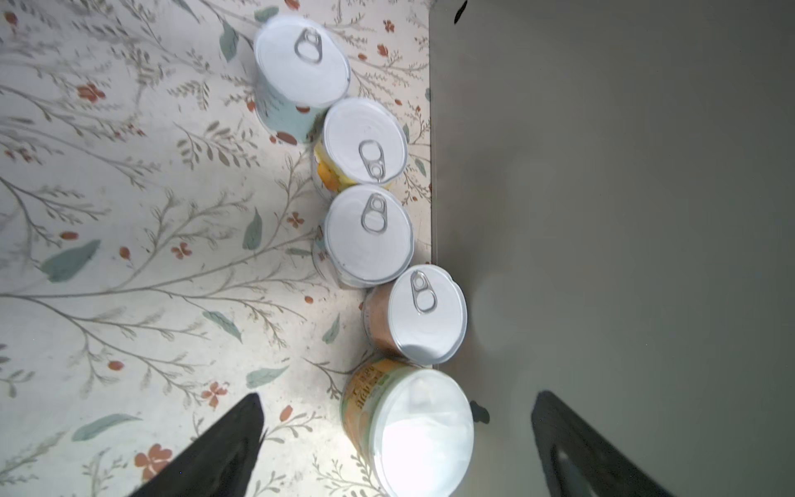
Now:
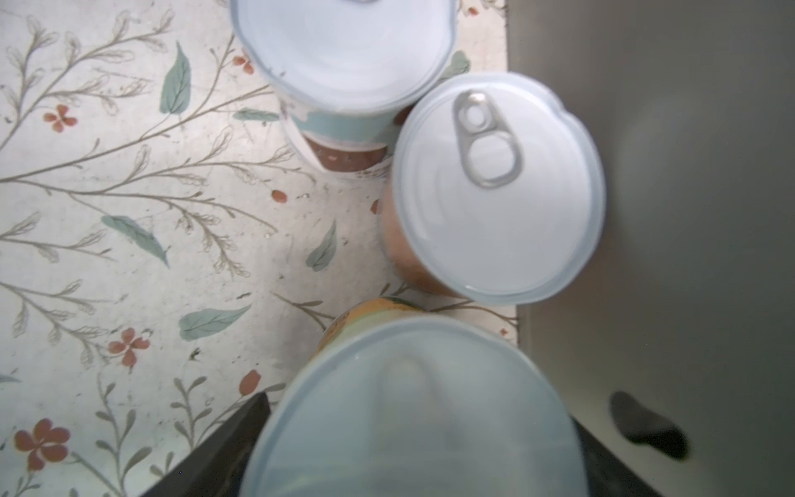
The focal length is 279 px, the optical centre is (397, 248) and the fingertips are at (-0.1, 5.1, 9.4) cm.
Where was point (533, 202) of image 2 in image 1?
[439, 319]
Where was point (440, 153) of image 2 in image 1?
[405, 297]
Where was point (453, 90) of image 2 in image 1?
[411, 269]
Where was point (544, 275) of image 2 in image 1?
[443, 351]
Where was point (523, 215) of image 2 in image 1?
[436, 325]
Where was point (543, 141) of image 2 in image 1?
[444, 293]
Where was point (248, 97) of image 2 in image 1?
[294, 241]
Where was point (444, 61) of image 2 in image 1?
[408, 257]
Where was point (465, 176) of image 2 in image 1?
[414, 307]
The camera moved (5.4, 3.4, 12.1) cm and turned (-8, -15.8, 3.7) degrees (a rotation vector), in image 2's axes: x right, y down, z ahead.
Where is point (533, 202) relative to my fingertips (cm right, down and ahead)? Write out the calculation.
Same point in image 1: (439, 319)
Lens distortion: small, but non-square pixels can throw off triangulation
Depth ≈ 9.5 cm
Right of the camera = (x − centre x) × depth ÷ focal length = (533 − 397) × 9.5 ÷ 279 = 4.6 cm
Down from the camera = (y − centre y) × depth ÷ focal length = (202 − 248) × 9.5 ÷ 279 = -1.6 cm
Offset = (right, down, depth) − fingertips = (4.6, -1.6, 9.5) − (-0.1, 5.1, 9.4) = (4.7, -6.7, 0.1) cm
Would the fingertips close on that exact spot? no
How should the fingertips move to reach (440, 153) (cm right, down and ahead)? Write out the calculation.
Same point in image 1: (405, 297)
Lens distortion: small, but non-square pixels can throw off triangulation
Depth ≈ 9.2 cm
Right of the camera = (x − centre x) × depth ÷ focal length = (440 − 397) × 9.2 ÷ 279 = 1.4 cm
Down from the camera = (y − centre y) × depth ÷ focal length = (153 − 248) × 9.2 ÷ 279 = -3.1 cm
Offset = (right, down, depth) − fingertips = (1.4, -3.1, 9.2) − (-0.1, 5.1, 9.4) = (1.5, -8.2, -0.2) cm
Would the fingertips close on that exact spot? no
